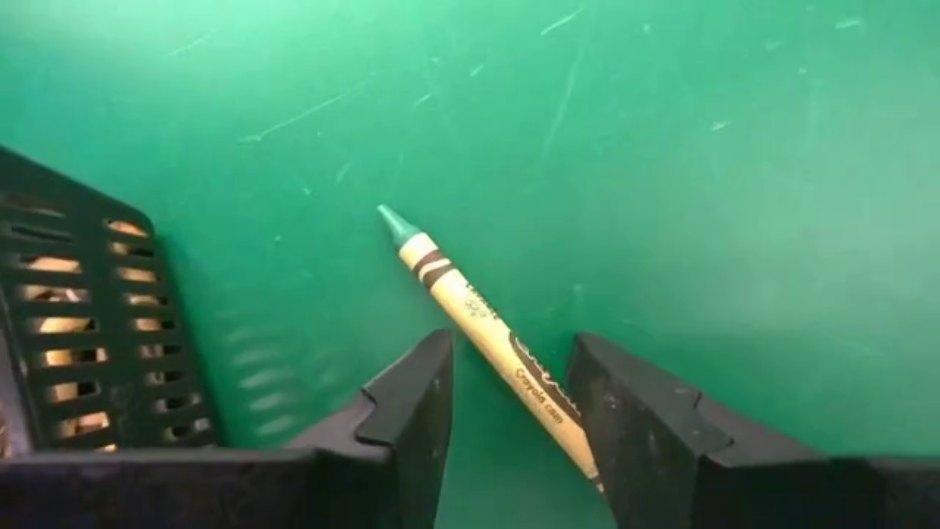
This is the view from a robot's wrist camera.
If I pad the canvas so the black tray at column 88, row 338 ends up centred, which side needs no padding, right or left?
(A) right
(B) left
A

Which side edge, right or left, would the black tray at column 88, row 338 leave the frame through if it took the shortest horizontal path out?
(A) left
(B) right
A

